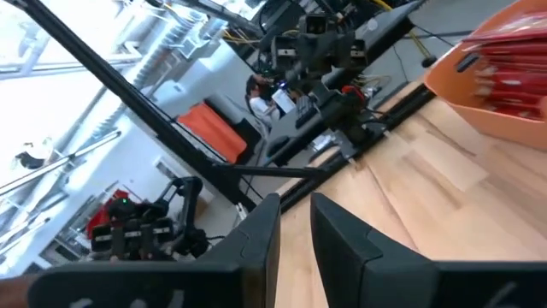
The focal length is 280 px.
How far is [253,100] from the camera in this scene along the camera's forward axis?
338.4 cm

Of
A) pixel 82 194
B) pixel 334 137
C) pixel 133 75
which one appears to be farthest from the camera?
pixel 82 194

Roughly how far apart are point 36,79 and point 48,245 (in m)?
2.693

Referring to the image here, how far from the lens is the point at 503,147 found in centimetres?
39.4

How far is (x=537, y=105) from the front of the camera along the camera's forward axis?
1.181ft

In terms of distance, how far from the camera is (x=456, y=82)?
0.465 meters

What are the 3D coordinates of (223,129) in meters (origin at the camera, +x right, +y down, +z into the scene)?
(-0.876, -0.485, 5.118)

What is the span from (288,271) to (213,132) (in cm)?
469.7

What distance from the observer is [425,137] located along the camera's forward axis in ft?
1.813

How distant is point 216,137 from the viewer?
16.726 ft

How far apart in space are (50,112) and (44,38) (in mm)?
1164

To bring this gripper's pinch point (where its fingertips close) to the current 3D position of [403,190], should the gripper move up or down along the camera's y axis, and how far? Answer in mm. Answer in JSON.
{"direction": "down", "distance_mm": 42}

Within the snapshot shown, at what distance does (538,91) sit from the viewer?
351 millimetres

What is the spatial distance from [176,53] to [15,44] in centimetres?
192.7

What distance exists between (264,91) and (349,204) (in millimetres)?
2899

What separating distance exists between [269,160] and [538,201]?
0.846 metres

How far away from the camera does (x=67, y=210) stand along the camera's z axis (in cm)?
454.7

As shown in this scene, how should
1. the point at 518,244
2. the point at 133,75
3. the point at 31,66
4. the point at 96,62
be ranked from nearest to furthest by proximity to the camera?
the point at 518,244 → the point at 96,62 → the point at 31,66 → the point at 133,75

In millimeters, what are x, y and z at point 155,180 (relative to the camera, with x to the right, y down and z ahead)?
(-2032, 424, 4844)

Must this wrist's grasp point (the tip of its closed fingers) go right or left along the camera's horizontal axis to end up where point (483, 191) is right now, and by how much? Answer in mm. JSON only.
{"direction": "right", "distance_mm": 274}

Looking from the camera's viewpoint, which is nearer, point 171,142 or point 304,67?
point 304,67

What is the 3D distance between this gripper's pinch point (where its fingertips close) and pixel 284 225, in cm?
64.0

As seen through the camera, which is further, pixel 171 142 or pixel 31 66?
pixel 31 66

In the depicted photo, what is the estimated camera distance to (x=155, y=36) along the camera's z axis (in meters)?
3.969

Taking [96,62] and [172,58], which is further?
[172,58]

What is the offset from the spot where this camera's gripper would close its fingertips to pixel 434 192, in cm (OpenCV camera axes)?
(24.6, 3.8, 32.1)

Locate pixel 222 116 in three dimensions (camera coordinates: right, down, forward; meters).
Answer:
(-0.885, -0.716, 5.076)
